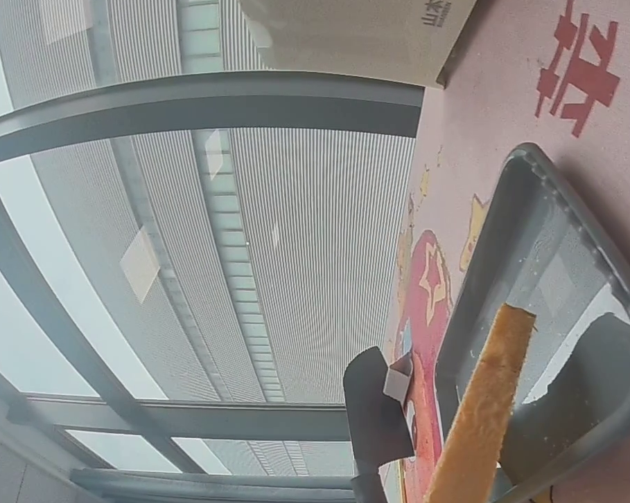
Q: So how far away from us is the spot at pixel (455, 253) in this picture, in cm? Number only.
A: 23.5
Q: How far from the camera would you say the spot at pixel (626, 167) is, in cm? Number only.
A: 7.2
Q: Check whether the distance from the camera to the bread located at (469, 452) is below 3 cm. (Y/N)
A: N
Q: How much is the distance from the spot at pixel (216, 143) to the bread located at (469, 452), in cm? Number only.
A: 88.6
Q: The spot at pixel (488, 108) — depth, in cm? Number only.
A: 18.9
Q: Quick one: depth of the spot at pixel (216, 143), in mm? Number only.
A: 859
